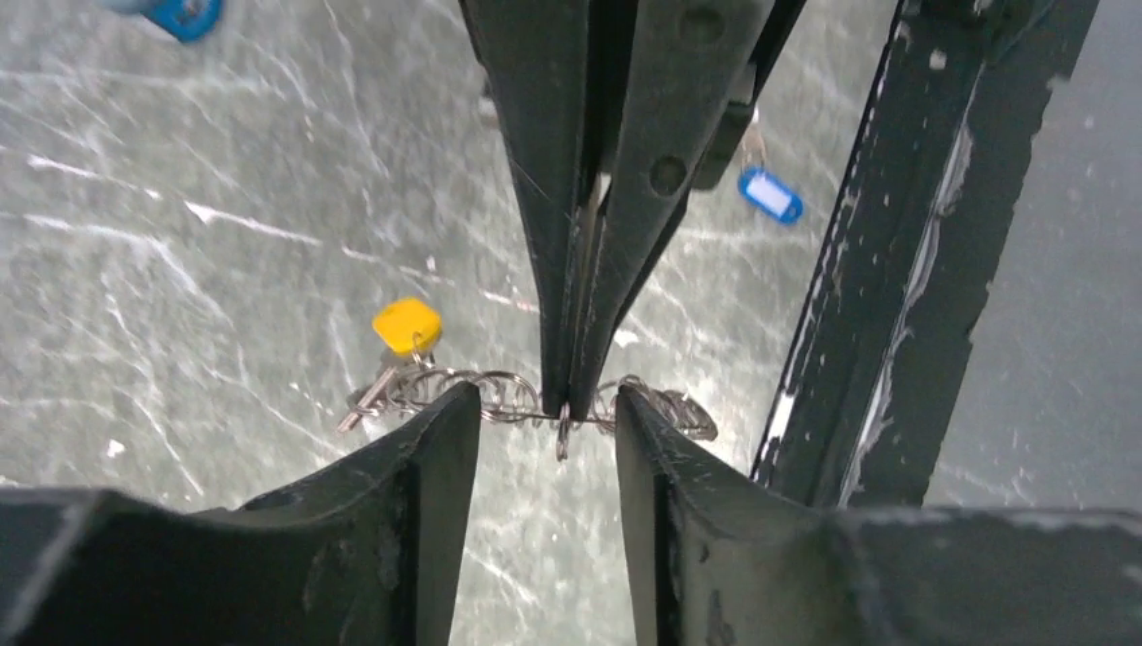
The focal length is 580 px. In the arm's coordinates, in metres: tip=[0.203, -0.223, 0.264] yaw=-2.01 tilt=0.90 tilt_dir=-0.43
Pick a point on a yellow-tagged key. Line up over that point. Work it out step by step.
Yellow-tagged key: pixel (406, 322)
Spot straight below the gripper: (547, 390)
Error right in the picture ≈ -0.110 m
Error up in the picture ≈ 0.023 m
Picture right, in the arm's axes = (cos(yaw), sin(yaw)) = (cos(-2.01), sin(-2.01)) = (-0.425, -0.905)
Picture up, in the arm's axes = (-sin(yaw), cos(yaw)) = (0.905, -0.425)
Move = error right × picture right + error up × picture up = -0.110 × (-0.425, -0.905) + 0.023 × (0.905, -0.425) = (0.068, 0.090) m
Goal = tip + move = (0.203, -0.223) + (0.068, 0.090) = (0.271, -0.133) m
Distance to move = √(0.068² + 0.090²) = 0.113 m
Lined up to begin with (within 0.02 m)? 0.113 ≥ 0.02, so no
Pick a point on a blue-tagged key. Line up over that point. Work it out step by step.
Blue-tagged key: pixel (766, 194)
Spot straight below the gripper: (547, 390)
Error right in the picture ≈ 0.136 m
Error up in the picture ≈ 0.113 m
Picture right, in the arm's axes = (cos(yaw), sin(yaw)) = (cos(-2.01), sin(-2.01)) = (-0.425, -0.905)
Picture up, in the arm's axes = (-sin(yaw), cos(yaw)) = (0.905, -0.425)
Move = error right × picture right + error up × picture up = 0.136 × (-0.425, -0.905) + 0.113 × (0.905, -0.425) = (0.044, -0.171) m
Goal = tip + move = (0.203, -0.223) + (0.044, -0.171) = (0.247, -0.394) m
Distance to move = √(0.044² + (-0.171)²) = 0.177 m
Lined up to begin with (within 0.02 m)? 0.177 ≥ 0.02, so no
